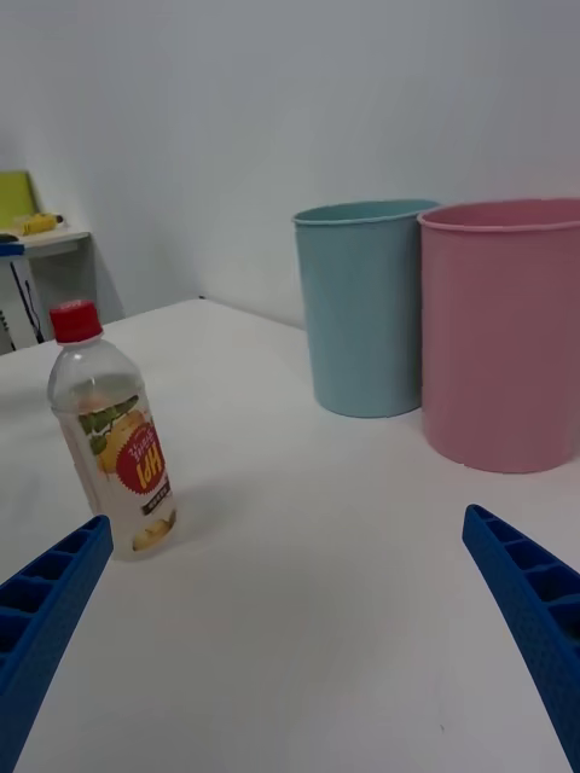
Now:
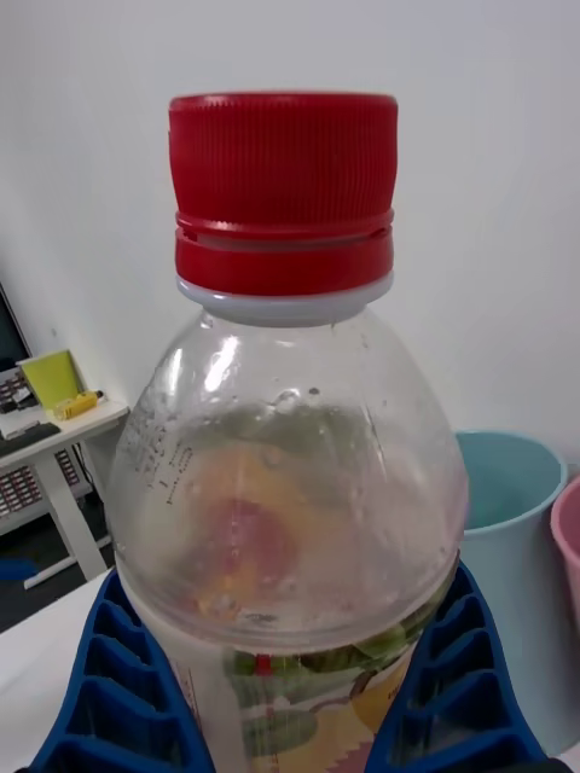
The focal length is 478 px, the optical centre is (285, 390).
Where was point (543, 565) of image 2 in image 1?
[411, 260]
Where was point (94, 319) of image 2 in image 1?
[62, 130]
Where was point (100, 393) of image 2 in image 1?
[60, 218]
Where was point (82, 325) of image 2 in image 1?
[47, 139]
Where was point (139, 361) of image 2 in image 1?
[107, 176]
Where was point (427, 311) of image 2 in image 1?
[374, 98]
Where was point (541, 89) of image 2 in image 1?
out of view
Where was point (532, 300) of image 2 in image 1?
[450, 82]
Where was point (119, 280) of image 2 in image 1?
[95, 81]
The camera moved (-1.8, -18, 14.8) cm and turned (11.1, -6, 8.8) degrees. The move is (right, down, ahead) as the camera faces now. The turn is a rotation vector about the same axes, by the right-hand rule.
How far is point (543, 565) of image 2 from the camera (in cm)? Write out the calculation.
Same point in image 1: (411, 260)
Lens distortion: small
Without the rotation = (411, 260) rotated by (-11.1, 6, -8.8) degrees = (446, 332)
Disparity in y = 332 - 565 = -233 px
Pixels from centre = 332 - 390 = -58 px
Depth = (focal length × move down - pixels from centre × move ahead) / disparity = (478 × (-18) - (-58) × 14.8) / (-233) = (-8604 - (-858.4)) / (-233) = -7745.6 / (-233) = 33.2 cm
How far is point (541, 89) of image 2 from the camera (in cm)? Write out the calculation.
Same point in image 1: out of view, so can't triangulate
Depth ≈ 32.6 cm
